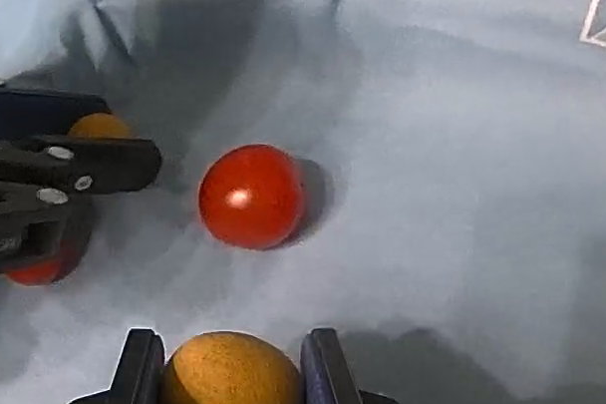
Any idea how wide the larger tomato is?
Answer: The larger tomato is roughly 3.3 cm across.
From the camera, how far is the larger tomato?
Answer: The larger tomato appears at a camera distance of 17.4 cm.
